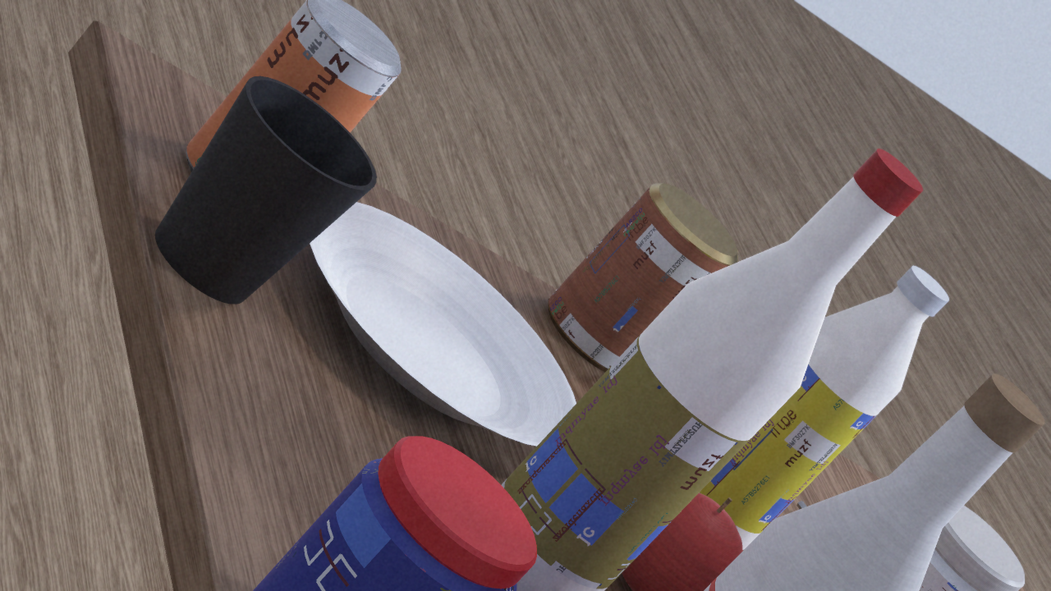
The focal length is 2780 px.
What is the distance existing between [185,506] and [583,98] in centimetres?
360.7

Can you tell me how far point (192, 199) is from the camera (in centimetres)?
144.8

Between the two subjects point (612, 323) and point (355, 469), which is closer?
point (355, 469)

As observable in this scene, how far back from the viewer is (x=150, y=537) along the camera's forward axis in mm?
2690

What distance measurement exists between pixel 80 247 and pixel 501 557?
1.958 metres

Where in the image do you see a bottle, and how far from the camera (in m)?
[692,391], 1.355 m

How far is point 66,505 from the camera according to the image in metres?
2.628

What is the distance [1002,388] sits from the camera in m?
1.164

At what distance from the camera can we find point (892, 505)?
46.30 inches

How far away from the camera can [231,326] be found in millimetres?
1451

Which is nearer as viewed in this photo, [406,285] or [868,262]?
[406,285]

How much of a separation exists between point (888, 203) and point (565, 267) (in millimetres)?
2785

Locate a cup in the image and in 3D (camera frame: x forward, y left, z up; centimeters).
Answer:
[262,191], at (142.5, 13.5, 5.3)

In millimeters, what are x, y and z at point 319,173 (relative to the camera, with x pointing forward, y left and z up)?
(1417, 105, 62)

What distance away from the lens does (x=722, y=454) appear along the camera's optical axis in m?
1.377

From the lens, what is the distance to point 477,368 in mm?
1628

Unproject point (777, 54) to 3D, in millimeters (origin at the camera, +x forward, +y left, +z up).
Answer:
(6177, -560, 536)

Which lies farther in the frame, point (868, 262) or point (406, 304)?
point (868, 262)

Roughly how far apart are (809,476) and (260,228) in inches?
16.57
